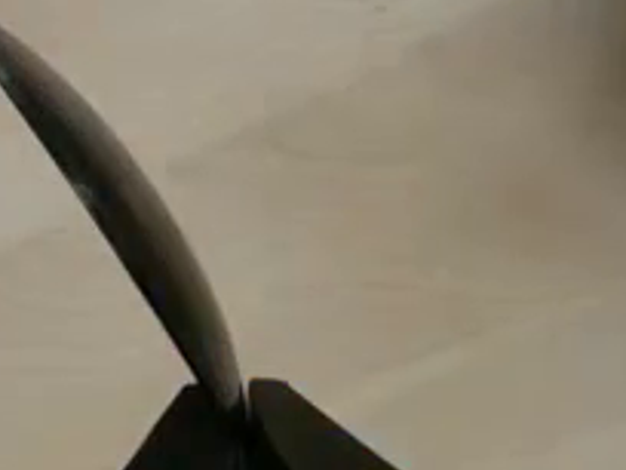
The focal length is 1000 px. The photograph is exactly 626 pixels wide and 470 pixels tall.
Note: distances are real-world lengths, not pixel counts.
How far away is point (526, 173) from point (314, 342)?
0.048m

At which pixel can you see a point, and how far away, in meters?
[216, 385], 0.100 meters

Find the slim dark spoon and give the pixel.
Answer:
(102,198)

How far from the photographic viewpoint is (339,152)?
177 mm

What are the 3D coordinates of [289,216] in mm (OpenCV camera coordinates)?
(-5, -3, 182)

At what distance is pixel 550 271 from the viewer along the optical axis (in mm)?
173

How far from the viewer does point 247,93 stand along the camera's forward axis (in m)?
0.178

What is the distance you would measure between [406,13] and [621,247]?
0.051 metres

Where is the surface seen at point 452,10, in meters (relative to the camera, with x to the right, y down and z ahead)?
(0.021, -0.036, 0.167)

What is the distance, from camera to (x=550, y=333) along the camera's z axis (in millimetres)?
176

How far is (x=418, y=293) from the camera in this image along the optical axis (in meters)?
0.180

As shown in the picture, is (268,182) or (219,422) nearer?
(219,422)

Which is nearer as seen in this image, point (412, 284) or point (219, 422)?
point (219, 422)

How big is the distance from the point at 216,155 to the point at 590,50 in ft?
0.209

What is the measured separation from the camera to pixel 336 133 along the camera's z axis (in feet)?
0.578

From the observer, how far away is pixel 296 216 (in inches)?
7.15

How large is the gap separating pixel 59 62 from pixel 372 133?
6.0cm

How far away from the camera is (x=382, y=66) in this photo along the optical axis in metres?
0.171
